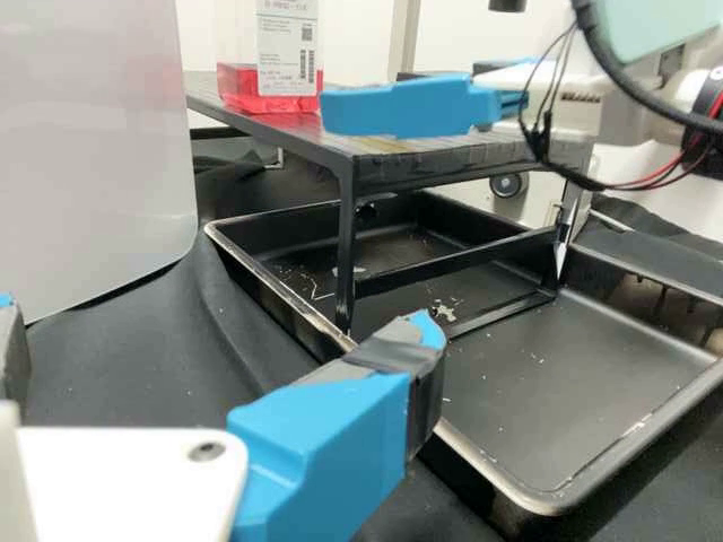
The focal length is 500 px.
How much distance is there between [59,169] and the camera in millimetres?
373

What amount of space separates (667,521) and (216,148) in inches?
33.18

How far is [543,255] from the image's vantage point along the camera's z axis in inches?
19.65

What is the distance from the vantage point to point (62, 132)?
1.207 feet

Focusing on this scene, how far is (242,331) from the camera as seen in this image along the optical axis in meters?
0.36

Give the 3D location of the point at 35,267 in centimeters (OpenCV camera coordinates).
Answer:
(-23.9, -0.4, 37.9)

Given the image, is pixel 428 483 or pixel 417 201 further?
pixel 417 201

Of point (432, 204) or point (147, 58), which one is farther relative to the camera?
point (432, 204)

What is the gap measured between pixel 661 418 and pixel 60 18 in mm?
440

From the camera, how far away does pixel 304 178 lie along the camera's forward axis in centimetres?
84.6

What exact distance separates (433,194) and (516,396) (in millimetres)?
327

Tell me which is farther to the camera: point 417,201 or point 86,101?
point 417,201

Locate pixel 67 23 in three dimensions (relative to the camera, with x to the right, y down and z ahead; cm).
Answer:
(-19.9, -17.1, 35.0)

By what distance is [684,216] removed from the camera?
2.307ft

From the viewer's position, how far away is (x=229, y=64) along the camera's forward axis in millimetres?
421

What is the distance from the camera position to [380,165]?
0.956 feet

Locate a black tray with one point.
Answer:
(508, 395)

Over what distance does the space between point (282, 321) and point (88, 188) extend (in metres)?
0.18
